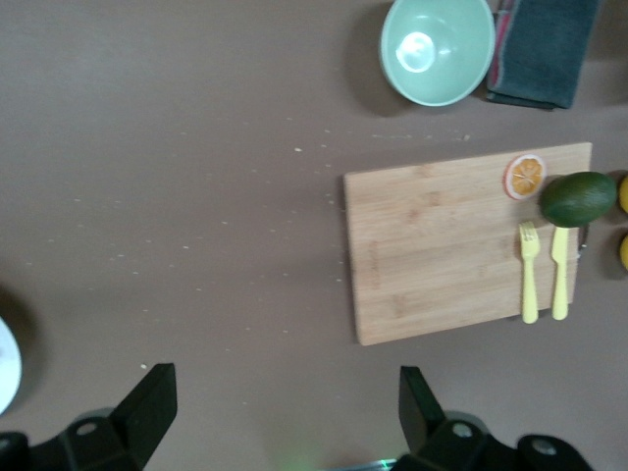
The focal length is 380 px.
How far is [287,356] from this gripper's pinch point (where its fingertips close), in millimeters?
374

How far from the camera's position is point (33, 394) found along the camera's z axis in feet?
1.57

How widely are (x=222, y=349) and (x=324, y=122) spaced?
1.044 feet

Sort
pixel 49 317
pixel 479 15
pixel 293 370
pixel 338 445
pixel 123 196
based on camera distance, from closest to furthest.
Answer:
pixel 479 15
pixel 123 196
pixel 49 317
pixel 293 370
pixel 338 445

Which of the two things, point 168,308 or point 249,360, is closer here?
point 168,308

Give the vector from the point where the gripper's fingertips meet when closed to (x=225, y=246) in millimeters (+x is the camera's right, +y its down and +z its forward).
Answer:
(-100, -48, 296)

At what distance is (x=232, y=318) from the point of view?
490mm

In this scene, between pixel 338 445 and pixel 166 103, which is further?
pixel 338 445

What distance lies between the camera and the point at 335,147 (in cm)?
44.6

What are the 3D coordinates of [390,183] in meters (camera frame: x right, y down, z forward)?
(0.088, -0.064, 0.457)

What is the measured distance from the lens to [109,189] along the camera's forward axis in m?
0.42

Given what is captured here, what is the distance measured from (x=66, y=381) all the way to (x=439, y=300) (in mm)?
497

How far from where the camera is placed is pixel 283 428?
0.56 meters

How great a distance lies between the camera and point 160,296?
0.47 m

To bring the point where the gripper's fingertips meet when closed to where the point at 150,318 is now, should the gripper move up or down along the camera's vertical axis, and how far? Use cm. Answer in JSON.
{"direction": "down", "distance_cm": 4.2}

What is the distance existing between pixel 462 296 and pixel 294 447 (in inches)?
13.28

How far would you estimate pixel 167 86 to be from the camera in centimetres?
39.8

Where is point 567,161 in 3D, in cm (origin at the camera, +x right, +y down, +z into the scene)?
(32.4, -9.8, 48.6)

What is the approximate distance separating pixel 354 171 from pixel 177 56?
229 millimetres

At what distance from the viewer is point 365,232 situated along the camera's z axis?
47.0cm

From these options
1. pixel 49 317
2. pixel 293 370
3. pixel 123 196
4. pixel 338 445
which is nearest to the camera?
pixel 123 196

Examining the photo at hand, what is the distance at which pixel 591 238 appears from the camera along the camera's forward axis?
0.55 meters

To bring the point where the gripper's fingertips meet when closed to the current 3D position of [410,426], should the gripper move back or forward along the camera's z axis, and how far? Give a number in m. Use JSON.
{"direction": "back", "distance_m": 0.035}

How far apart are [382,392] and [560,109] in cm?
45.7

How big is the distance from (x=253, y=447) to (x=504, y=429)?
41.6 centimetres

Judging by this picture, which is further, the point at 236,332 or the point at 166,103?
the point at 236,332

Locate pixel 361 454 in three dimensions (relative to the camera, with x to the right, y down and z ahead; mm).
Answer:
(72, 346, 598)
